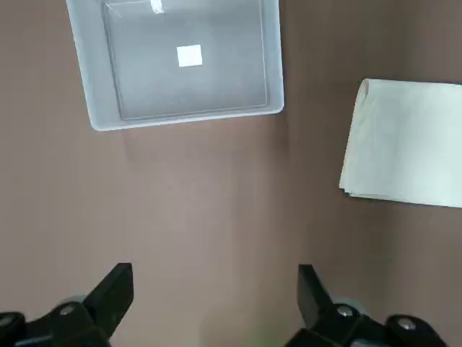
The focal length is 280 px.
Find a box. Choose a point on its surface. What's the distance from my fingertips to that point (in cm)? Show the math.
Where the fingertips would meet: at (217, 268), depth: about 15.6 cm
Box: at (183, 62), depth: about 54.3 cm
Ahead = object depth - fingertip depth = 54.3 - 15.6 = 38.7 cm
Right of the fingertips: about -8.6 cm
Down from the fingertips: about -27.4 cm
Total distance = sqrt(ahead^2 + right^2 + down^2) = sqrt(38.7^2 + (-8.6)^2 + (-27.4)^2) = 48.2 cm
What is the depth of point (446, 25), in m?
0.523
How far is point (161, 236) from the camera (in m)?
0.610
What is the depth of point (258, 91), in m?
0.554
